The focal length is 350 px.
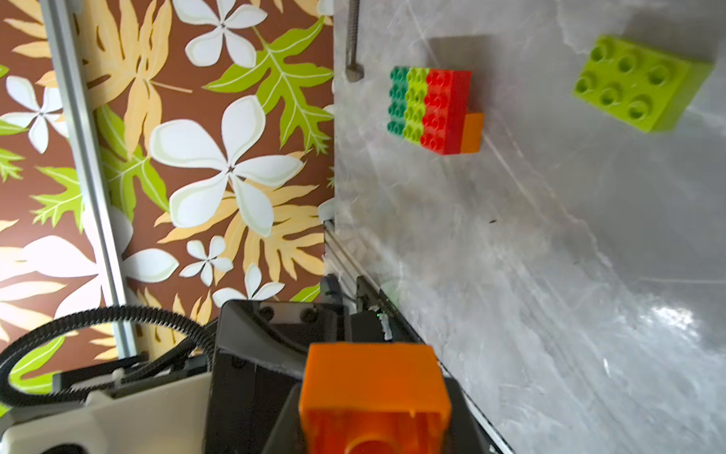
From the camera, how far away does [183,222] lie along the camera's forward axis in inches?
25.55

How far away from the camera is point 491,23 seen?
0.276 m

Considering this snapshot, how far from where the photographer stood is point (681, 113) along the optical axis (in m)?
0.178

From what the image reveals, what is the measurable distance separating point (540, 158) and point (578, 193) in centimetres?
3.5

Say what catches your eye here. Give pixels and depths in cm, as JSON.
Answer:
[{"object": "orange lego brick", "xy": [371, 399], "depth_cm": 8.0}, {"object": "loose lime brick", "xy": [639, 81], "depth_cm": 17.5}]

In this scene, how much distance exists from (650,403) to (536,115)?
178 millimetres

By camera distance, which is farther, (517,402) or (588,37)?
(517,402)

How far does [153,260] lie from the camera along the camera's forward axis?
2.137 feet

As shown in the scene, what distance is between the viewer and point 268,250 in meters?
0.740

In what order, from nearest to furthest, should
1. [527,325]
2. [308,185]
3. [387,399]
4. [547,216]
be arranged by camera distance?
1. [387,399]
2. [547,216]
3. [527,325]
4. [308,185]

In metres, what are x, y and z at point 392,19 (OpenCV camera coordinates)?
(0.035, -0.233, 0.410)

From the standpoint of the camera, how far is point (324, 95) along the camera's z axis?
2.231 feet

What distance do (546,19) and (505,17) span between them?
0.123ft

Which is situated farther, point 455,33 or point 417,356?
point 455,33

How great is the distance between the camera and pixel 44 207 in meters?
0.550

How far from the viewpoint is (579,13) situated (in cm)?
21.5

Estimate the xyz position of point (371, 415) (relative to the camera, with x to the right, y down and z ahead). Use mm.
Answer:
(2, 39, 81)

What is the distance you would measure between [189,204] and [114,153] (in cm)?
14.1
